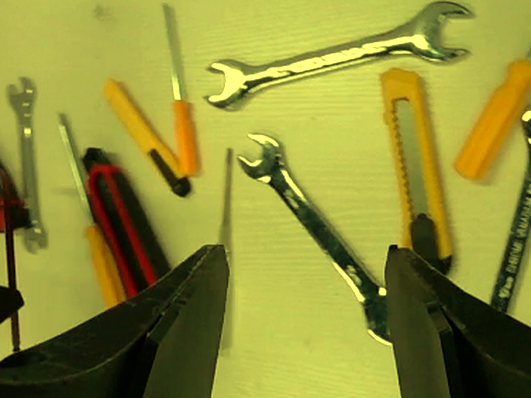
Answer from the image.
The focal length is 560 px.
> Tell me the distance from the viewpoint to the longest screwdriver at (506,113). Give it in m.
0.282
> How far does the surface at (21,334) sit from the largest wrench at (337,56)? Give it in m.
0.325
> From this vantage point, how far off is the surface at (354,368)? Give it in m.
0.335
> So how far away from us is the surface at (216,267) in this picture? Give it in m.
0.141
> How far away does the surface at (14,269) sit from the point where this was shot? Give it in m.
0.448
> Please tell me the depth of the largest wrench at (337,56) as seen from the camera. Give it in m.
0.332
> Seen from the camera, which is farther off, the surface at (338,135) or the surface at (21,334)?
surface at (21,334)
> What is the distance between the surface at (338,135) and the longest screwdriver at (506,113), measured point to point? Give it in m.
0.097
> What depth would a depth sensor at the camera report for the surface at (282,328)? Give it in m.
0.354
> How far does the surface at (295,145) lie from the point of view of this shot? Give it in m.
0.347
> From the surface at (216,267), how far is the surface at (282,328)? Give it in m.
0.224
